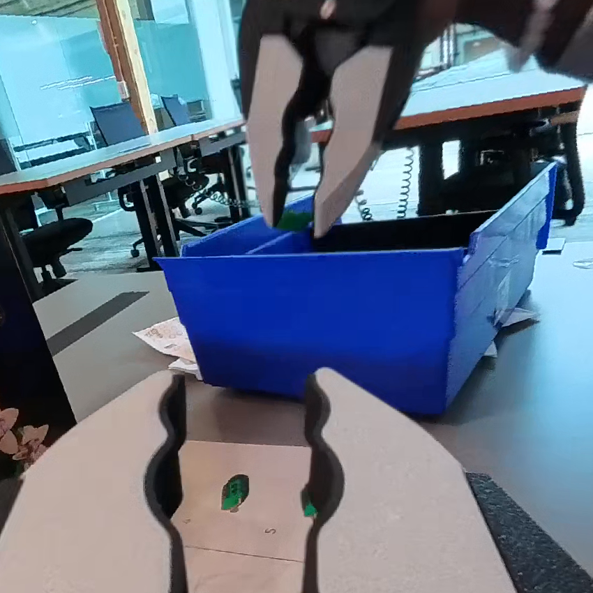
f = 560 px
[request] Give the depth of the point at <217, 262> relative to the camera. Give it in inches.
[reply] 14.7 inches
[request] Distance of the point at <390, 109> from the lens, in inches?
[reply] 12.1 inches
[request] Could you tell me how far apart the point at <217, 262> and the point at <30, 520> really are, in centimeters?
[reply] 30.1 centimeters
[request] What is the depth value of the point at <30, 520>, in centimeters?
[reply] 7.7 centimeters
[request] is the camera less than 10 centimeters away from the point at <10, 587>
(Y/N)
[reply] Y
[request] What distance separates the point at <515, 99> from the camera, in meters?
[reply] 1.664 meters
